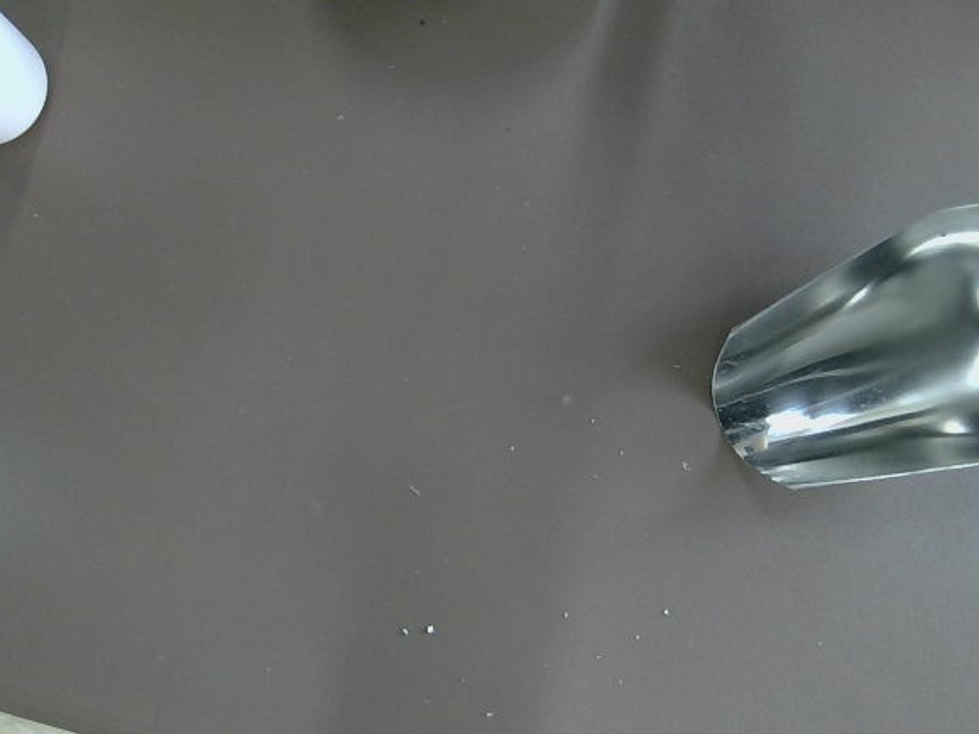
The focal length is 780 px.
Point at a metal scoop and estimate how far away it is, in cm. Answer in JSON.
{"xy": [918, 359], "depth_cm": 31.0}
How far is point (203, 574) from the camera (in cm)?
35.2
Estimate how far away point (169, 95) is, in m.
0.370
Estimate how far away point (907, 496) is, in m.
0.332
